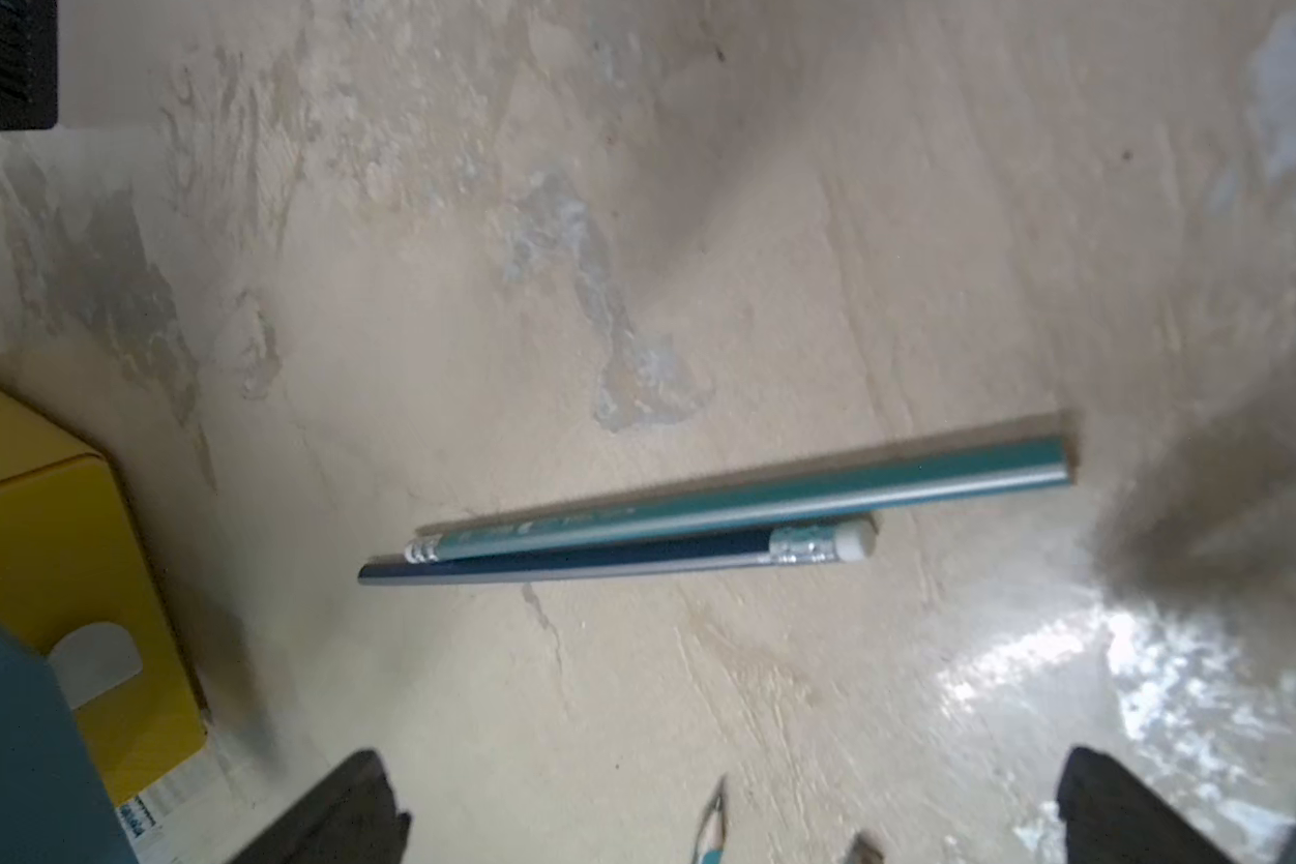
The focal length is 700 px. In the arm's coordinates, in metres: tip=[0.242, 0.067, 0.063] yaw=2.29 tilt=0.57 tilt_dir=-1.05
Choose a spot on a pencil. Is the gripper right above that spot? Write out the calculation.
Pencil: at (714, 814)
Spot straight below the gripper: (873, 593)
Gap right in the image ≈ -0.037 m
Gap up in the image ≈ -0.078 m
Image right, in the arm's axes = (cos(yaw), sin(yaw)) = (cos(2.29), sin(2.29)) = (-0.659, 0.752)
Image up, in the arm's axes = (-sin(yaw), cos(yaw)) = (-0.752, -0.659)
Move = gap right · image right + gap up · image up = -0.037 · (-0.659, 0.752) + (-0.078) · (-0.752, -0.659) = (0.083, 0.024) m
Target = tip + move = (0.242, 0.067) + (0.083, 0.024) = (0.325, 0.091) m
Distance to move = √(0.083² + 0.024²) = 0.086 m
Lined up (within 0.02 m)? 0.086 ≥ 0.02, so no
